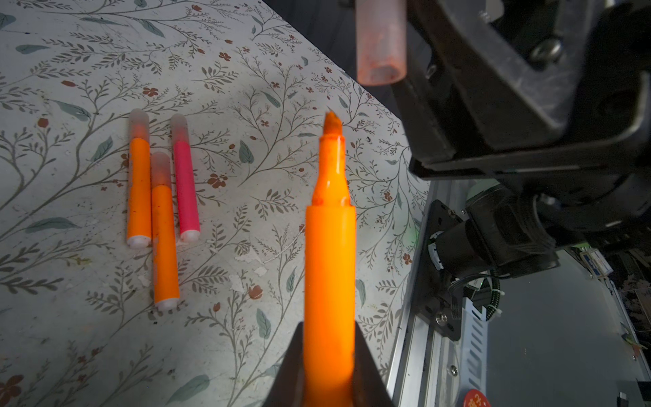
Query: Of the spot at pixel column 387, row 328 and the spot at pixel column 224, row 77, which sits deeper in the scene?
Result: The spot at pixel column 224, row 77
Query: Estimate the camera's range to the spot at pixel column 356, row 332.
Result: Around 75 mm
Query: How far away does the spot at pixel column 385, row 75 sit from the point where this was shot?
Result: Around 71 mm
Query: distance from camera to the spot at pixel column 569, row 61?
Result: Around 73 mm
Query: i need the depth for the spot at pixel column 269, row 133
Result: Around 307 mm
